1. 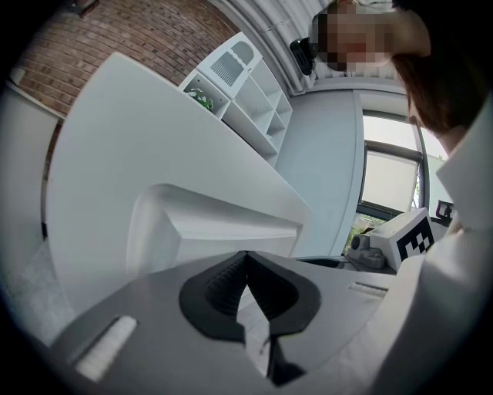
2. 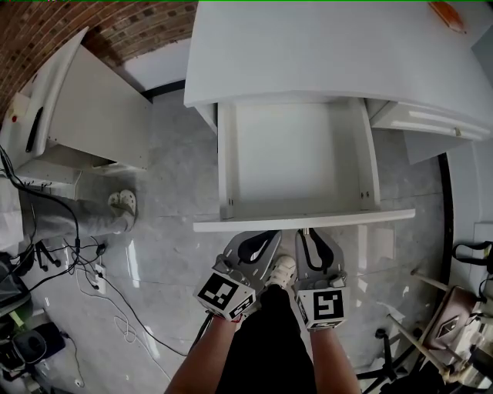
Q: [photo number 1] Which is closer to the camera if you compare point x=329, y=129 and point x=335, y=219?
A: Point x=335, y=219
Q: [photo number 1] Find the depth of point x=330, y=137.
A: 1.164 m
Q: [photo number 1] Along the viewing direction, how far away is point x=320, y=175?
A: 1.153 m
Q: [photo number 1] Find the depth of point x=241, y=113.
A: 0.733 m
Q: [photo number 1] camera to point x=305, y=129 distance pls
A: 1.385 m
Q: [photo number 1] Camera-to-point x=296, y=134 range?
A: 1.441 m
